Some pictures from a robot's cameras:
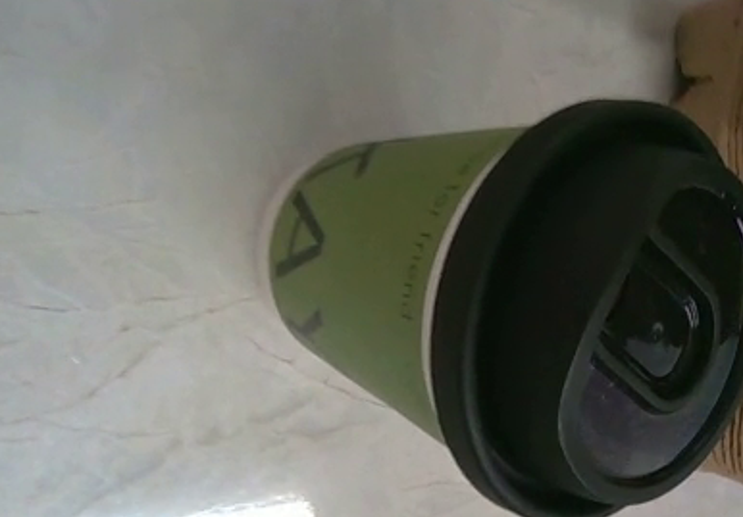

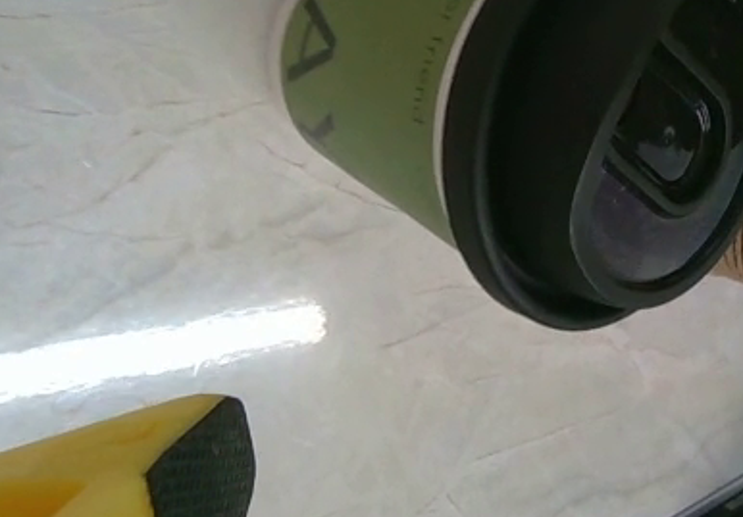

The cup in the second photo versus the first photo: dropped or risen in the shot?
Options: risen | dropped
risen
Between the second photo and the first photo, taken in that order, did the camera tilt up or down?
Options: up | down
up
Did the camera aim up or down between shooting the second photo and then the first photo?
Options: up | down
up
